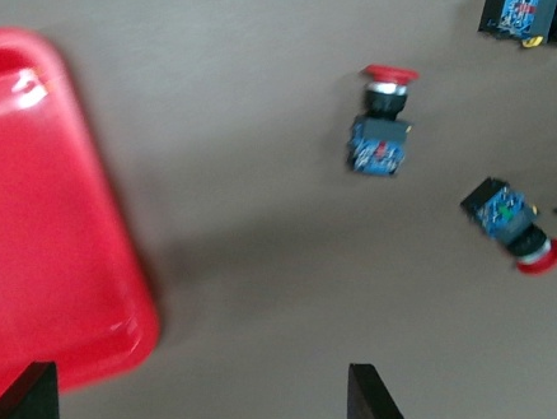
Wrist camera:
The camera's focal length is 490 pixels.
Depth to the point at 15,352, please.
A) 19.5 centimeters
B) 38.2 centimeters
B) 38.2 centimeters
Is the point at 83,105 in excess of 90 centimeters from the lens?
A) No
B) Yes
A) No
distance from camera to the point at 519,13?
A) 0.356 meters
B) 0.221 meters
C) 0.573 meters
A) 0.356 meters
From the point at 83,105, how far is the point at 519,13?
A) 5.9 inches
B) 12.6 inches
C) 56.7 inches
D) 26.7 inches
B) 12.6 inches
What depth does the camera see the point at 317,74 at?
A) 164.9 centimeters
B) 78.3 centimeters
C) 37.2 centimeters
C) 37.2 centimeters
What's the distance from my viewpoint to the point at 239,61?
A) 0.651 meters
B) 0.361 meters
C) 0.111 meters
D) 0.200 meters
B) 0.361 meters
